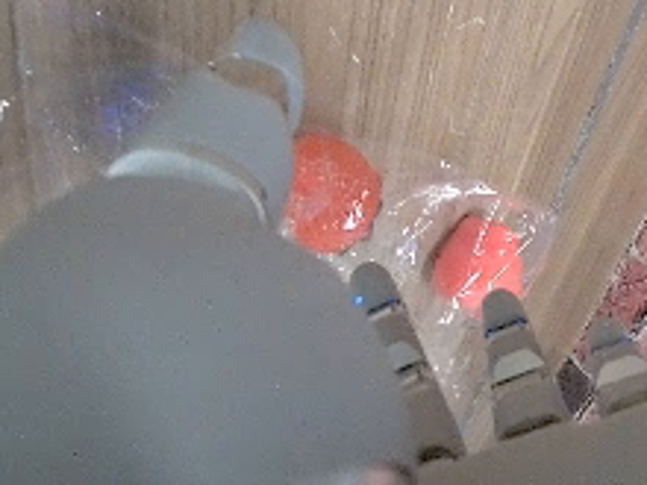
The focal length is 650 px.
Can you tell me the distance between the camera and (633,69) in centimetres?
44.1

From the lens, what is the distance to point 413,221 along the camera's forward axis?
36.3 cm

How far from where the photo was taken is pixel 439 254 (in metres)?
0.401

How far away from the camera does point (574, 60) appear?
14.86 inches

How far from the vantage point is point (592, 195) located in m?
0.544

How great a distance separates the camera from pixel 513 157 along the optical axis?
399mm

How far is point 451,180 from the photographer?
1.198 ft

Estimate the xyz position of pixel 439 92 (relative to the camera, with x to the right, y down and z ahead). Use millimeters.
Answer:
(58, -66, 312)

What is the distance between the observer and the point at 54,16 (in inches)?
7.42

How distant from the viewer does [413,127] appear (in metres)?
0.315

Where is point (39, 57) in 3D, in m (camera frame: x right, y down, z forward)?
(-0.071, -0.044, 0.193)
